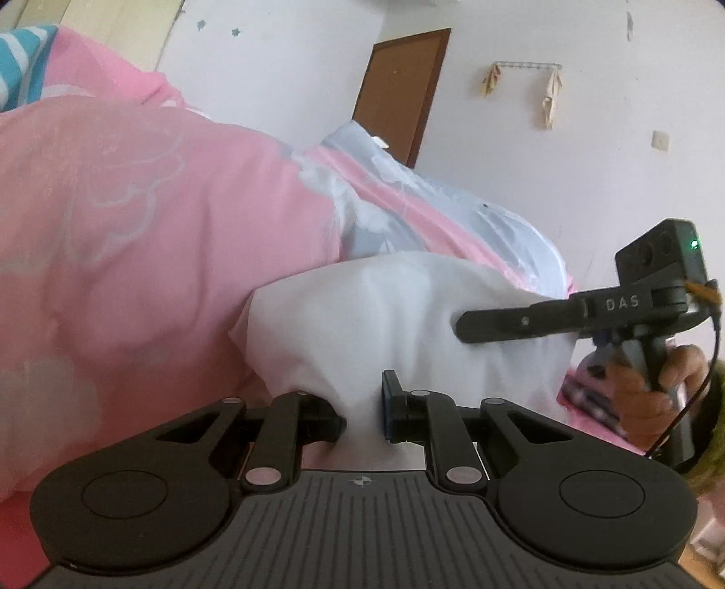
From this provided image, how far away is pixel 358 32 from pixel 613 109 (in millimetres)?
2066

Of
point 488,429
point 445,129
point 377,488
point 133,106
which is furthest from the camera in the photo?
point 445,129

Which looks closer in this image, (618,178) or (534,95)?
(618,178)

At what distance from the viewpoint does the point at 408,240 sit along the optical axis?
288mm

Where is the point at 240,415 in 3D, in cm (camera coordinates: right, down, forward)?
(-3.4, 3.2, 8.7)

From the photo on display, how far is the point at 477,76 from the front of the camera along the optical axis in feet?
5.266

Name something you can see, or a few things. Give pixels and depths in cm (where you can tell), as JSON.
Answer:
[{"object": "pink quilt", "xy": [136, 218], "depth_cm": 13.5}, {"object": "white garment", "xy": [363, 317]}]

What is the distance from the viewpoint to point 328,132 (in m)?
2.434

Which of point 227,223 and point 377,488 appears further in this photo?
point 227,223

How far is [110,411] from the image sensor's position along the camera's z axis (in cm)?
15.9

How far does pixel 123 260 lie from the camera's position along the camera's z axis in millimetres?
132

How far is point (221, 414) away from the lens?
0.083 meters

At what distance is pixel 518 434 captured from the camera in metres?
0.074

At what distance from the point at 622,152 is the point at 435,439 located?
1645mm

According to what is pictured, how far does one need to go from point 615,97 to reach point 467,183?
963mm

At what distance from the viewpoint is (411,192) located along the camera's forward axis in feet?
1.660

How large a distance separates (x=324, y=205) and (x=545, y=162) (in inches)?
61.66

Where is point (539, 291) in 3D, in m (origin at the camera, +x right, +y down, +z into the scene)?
(0.258, -0.013, 0.457)
